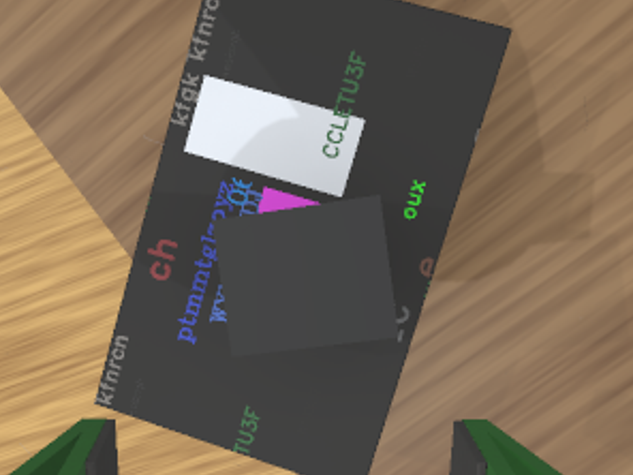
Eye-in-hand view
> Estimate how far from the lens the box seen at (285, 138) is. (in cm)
Roughly 23.5 cm
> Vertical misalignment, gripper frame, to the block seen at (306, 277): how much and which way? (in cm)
2.3 cm up
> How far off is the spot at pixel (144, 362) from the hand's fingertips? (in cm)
Roughly 11.9 cm
